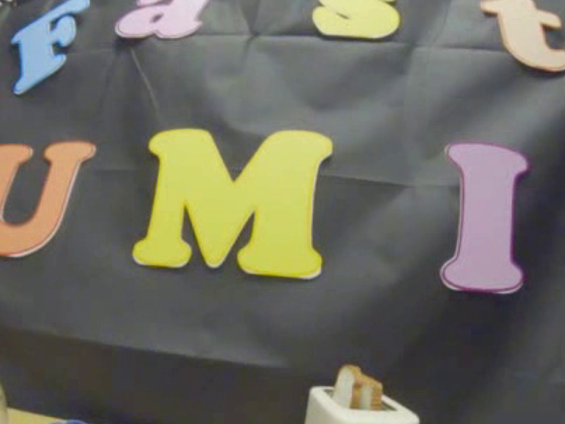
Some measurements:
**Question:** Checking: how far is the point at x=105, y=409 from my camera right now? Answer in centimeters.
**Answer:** 77.0

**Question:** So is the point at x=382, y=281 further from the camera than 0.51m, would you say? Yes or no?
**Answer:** yes

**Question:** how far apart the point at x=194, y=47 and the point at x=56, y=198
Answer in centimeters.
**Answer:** 47.8

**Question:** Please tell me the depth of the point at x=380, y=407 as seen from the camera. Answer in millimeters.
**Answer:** 598

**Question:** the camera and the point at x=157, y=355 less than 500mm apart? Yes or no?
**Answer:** no

